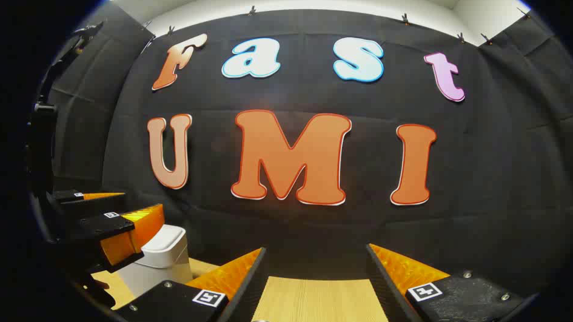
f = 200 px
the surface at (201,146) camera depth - 61.6 cm
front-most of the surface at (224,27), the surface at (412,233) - The surface at (412,233)
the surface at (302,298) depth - 47.1 cm
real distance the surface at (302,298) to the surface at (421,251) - 45.8 cm
